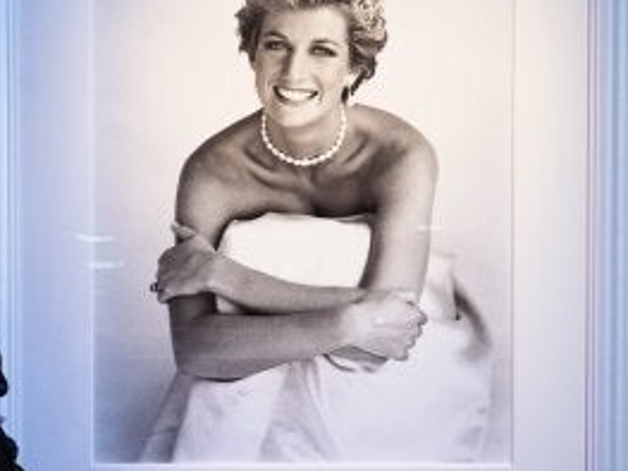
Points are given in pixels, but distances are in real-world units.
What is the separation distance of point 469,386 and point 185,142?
2.52 feet

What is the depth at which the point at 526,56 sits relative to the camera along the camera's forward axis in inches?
121

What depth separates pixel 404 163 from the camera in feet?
10.1

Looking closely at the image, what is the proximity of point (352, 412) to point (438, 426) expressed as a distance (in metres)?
0.18

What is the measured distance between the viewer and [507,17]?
10.1 ft

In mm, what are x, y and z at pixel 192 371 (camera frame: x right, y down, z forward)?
(-251, 280, 3074)

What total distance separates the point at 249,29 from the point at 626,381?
1.05m

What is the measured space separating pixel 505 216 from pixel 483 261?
0.10 m

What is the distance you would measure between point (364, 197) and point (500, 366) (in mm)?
446

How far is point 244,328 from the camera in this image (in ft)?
10.1

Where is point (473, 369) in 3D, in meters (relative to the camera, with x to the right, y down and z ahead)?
(0.33, 0.27, 3.10)

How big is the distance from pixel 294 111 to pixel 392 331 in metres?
0.49

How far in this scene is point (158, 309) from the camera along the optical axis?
308 centimetres

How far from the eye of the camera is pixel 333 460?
10.1 feet

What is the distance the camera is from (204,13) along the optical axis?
3.05 metres

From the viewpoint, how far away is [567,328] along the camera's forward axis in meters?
3.11

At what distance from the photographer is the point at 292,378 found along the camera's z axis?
308 cm

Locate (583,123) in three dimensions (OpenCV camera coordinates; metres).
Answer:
(0.55, -0.23, 3.09)
